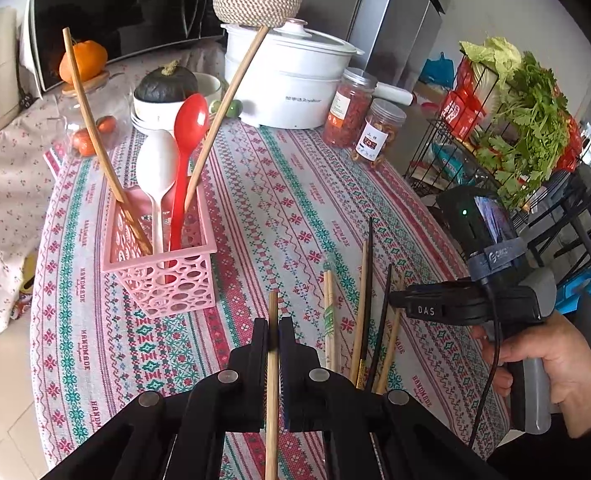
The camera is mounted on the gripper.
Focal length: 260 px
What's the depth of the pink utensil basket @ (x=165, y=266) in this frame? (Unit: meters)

0.157 meters.

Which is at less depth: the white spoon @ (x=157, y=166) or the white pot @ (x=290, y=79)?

The white spoon.

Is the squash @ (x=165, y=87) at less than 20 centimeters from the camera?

No.

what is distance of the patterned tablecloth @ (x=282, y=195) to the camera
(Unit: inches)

13.5 inches.

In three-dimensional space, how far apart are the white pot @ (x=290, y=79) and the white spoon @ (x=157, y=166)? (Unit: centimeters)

28.5 centimeters.

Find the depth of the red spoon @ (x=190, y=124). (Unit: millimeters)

172 millimeters.

